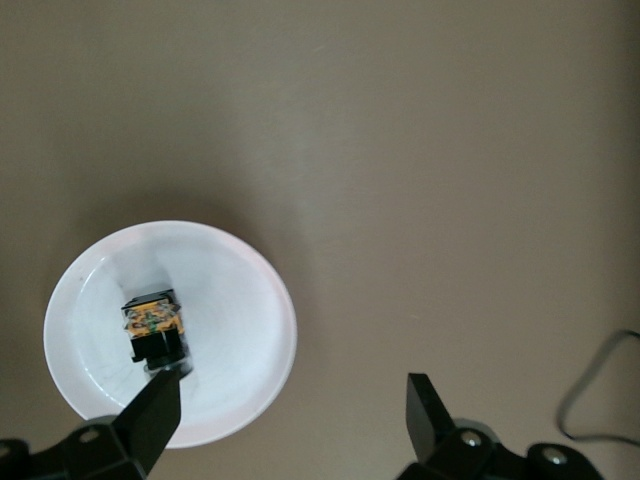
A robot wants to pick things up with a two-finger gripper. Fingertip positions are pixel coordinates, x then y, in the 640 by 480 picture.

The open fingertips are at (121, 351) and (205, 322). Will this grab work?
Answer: Yes

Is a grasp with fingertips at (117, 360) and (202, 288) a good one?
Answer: Yes

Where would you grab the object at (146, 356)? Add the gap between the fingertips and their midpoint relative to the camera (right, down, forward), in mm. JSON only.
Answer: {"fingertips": [[125, 345], [200, 329]], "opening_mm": 58, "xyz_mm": [-125, 75, 304]}

